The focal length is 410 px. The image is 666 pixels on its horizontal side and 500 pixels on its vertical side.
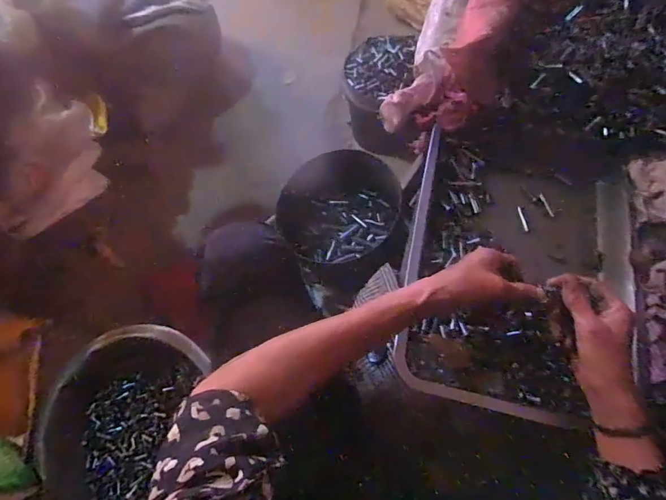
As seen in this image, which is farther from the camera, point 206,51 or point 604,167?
point 206,51

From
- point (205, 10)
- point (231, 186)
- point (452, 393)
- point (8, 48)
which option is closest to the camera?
point (452, 393)

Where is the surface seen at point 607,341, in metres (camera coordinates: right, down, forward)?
(0.255, 0.085, 0.378)

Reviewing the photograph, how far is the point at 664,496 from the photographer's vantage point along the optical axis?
0.35m

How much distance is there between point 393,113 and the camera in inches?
23.24

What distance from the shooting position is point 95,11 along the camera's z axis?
0.83 m

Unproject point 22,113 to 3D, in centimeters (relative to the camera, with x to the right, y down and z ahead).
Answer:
(-58.8, -25.8, 77.0)

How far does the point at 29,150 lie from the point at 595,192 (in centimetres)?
99.2

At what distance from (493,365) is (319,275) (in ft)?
1.25

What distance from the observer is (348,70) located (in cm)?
95.5

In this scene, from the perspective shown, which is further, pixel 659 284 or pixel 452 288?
pixel 659 284

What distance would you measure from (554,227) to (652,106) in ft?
0.61

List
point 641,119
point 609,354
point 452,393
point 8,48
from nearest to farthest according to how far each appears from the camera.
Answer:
1. point 609,354
2. point 452,393
3. point 641,119
4. point 8,48

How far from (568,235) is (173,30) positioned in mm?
951

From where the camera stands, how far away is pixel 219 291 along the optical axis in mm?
886

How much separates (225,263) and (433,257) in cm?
50.9

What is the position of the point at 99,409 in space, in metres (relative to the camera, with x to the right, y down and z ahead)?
(-0.460, 0.314, 0.802)

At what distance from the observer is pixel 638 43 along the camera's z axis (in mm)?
524

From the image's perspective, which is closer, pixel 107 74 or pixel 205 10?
pixel 107 74

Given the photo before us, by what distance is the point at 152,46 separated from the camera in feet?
3.10

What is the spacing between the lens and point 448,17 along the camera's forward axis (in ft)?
2.14

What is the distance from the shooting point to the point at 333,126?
3.721ft

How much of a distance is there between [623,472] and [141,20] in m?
1.17
